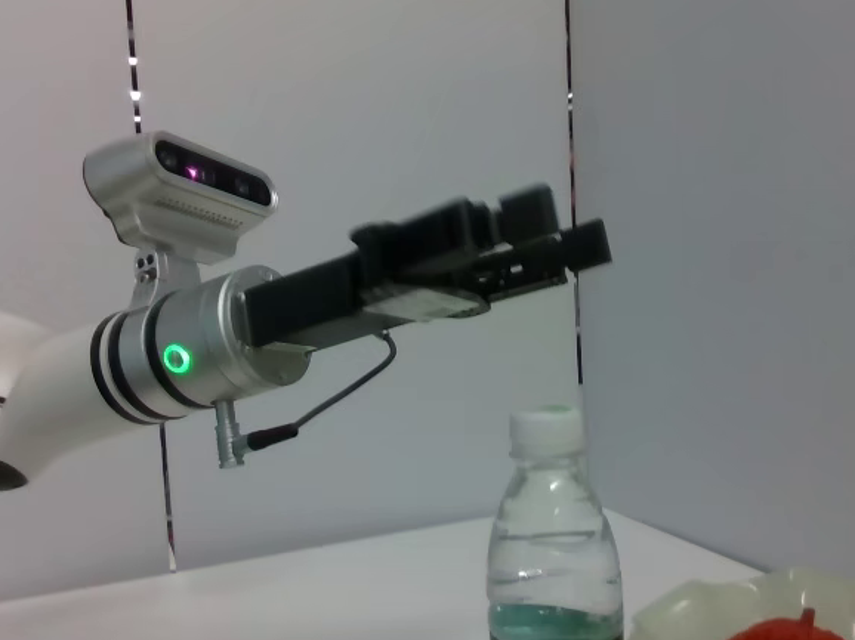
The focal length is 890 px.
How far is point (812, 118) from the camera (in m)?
0.625
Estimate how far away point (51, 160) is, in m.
0.731
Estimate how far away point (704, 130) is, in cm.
72.3
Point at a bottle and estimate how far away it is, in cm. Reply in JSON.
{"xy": [555, 580], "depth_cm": 38.1}
